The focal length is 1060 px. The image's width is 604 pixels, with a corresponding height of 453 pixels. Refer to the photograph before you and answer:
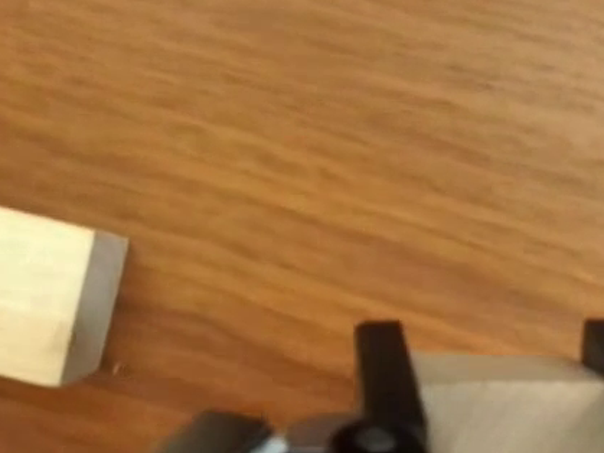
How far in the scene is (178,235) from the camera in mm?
221

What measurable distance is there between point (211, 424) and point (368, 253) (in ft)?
0.318

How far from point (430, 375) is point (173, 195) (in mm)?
82

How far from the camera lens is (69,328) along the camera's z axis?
7.58 inches

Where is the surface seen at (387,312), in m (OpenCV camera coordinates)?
(0.018, 0.018, 0.217)

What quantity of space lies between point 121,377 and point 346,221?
57 millimetres

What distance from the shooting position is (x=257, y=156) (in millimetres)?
221

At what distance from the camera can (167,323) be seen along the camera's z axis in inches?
8.67

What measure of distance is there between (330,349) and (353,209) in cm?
2.9

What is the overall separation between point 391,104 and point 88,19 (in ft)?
0.216

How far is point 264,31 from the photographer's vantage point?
0.729 ft

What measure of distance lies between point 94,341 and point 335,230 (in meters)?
0.053

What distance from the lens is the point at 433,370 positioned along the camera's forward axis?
0.165m

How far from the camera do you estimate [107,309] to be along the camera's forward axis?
0.708 ft

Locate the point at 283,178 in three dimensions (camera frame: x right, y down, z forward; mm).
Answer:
(-4, -10, 220)

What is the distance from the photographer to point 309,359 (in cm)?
21.7

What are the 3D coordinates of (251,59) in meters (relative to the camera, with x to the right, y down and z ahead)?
(-0.010, -0.034, 0.222)

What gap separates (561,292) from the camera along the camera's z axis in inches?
8.41
